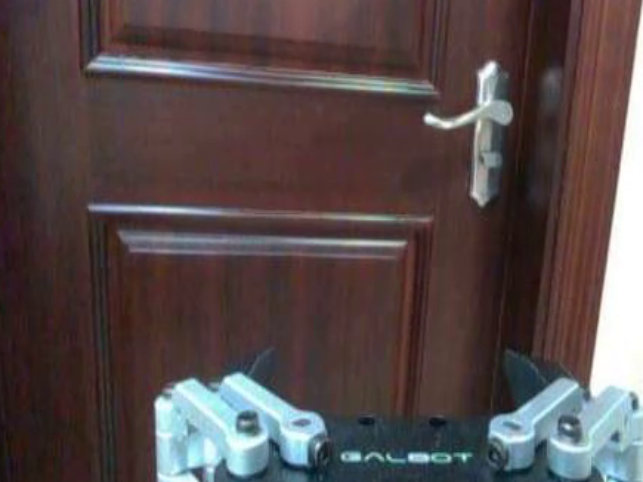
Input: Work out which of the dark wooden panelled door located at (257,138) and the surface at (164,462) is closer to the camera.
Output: surface at (164,462)
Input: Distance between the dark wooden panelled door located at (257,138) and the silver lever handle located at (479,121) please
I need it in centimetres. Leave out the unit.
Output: 30.3
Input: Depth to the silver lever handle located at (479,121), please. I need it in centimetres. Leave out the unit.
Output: 64.3
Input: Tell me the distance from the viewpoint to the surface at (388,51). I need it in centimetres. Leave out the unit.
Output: 63.4
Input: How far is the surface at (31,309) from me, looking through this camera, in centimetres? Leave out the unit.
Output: 68.7
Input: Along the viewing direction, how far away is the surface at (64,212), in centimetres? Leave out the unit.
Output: 66.1
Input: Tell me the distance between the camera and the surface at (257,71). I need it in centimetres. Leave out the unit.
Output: 63.3
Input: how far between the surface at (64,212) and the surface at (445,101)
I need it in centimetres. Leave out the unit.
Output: 51.9
